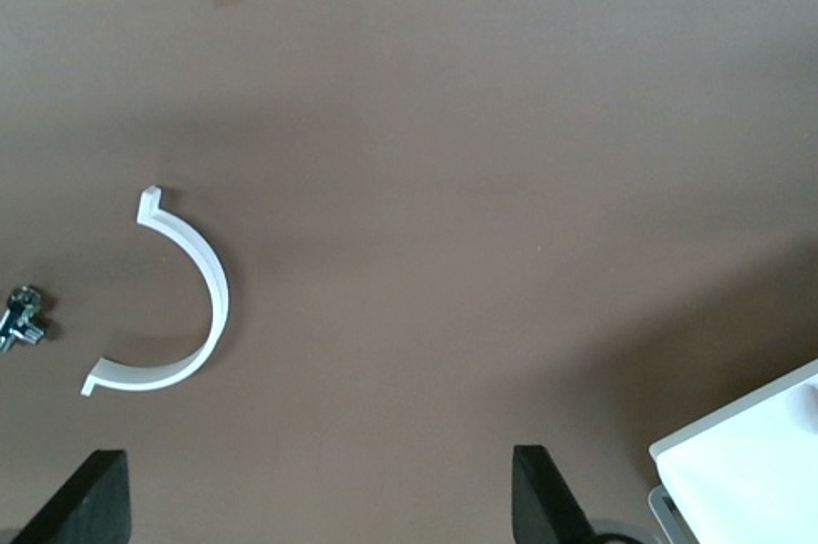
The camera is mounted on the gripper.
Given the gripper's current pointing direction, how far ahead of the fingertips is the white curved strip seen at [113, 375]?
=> 37.9 centimeters
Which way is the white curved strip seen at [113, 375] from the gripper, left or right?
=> left
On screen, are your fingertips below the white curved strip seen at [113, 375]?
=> yes
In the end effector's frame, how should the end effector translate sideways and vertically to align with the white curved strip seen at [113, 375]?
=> left by 20.6 centimeters, down by 10.7 centimeters
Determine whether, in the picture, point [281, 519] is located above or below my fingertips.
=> below
